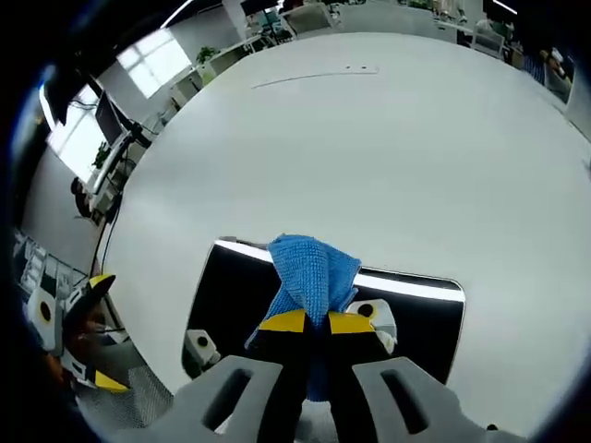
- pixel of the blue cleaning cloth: (311,269)
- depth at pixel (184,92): 299.9 cm
